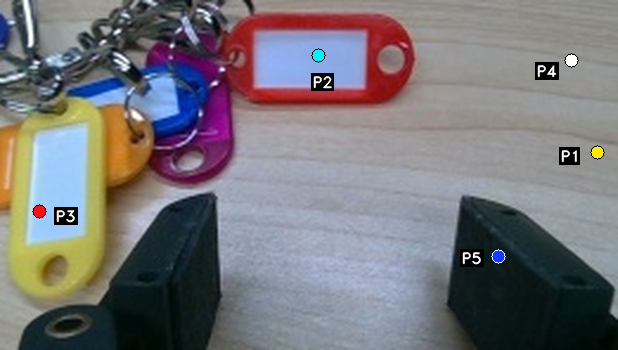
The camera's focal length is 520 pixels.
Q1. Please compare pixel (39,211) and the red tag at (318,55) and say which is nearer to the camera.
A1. Pixel (39,211).

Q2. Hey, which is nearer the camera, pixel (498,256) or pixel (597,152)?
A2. Pixel (498,256).

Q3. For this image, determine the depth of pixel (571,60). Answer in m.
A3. About 0.146 meters.

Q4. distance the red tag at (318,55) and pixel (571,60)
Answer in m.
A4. About 0.071 meters.

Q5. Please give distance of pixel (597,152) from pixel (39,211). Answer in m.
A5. About 0.133 meters.

